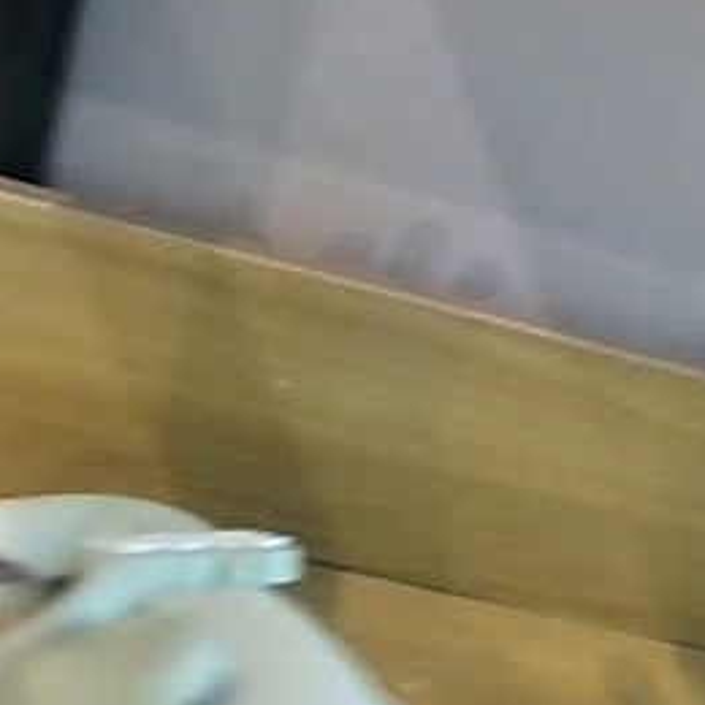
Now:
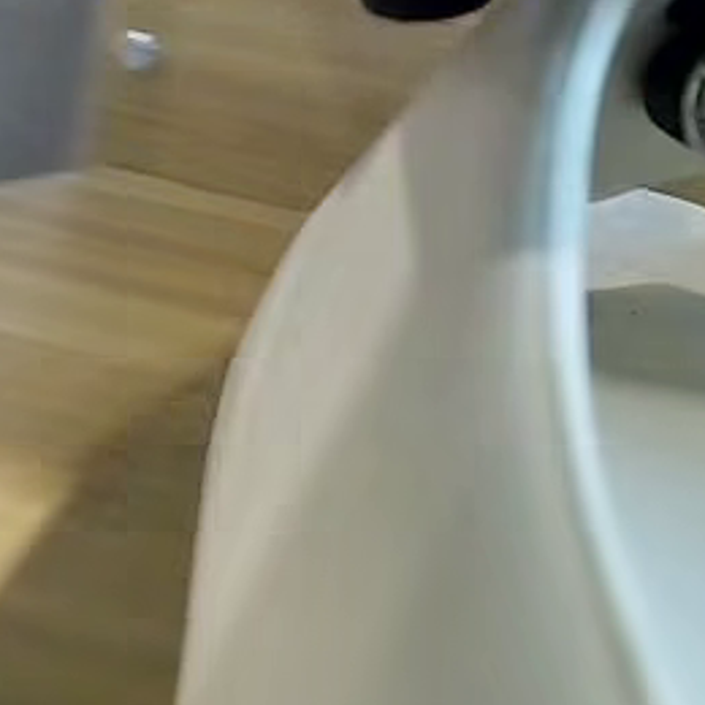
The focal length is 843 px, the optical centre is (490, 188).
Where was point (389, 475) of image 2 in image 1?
out of view
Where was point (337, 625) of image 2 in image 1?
out of view
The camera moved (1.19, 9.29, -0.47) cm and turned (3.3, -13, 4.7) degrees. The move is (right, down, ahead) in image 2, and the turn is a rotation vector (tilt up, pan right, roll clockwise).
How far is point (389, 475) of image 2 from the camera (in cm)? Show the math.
Match in image 1: out of view, so can't triangulate
Depth ≈ 6.9 cm
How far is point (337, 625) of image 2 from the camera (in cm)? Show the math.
Match in image 1: out of view, so can't triangulate
Depth ≈ 6.9 cm
